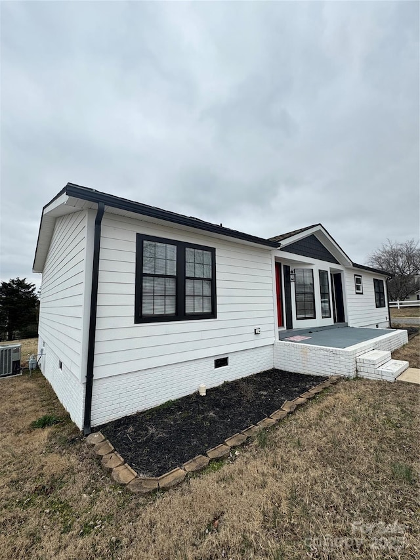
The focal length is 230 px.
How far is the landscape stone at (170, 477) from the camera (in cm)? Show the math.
Opposite edges: (158, 485), (186, 471)
Real size ≈ 28.6 cm
Size in pixels = sqrt((186 - 158)^2 + (485 - 471)^2) = 31 px
Distance = focal length * real size / size in pixels = 230 * 28.6 / 31 = 212.2 cm
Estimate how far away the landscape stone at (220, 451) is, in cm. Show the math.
Opposite edges: (208, 457), (229, 446)
Real size ≈ 25.6 cm
Size in pixels = sqrt((229 - 208)^2 + (457 - 446)^2) = 24 px
Distance = focal length * real size / size in pixels = 230 * 25.6 / 24 = 245.3 cm
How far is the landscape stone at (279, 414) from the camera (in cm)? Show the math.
Opposite edges: (272, 419), (285, 410)
Real size ≈ 21.8 cm
Size in pixels = sqrt((285 - 272)^2 + (419 - 410)^2) = 16 px
Distance = focal length * real size / size in pixels = 230 * 21.8 / 16 = 313.4 cm
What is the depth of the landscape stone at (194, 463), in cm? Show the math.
Opposite edges: (185, 470), (208, 457)
Real size ≈ 26.8 cm
Size in pixels = sqrt((208 - 185)^2 + (470 - 457)^2) = 26 px
Distance = focal length * real size / size in pixels = 230 * 26.8 / 26 = 237.1 cm
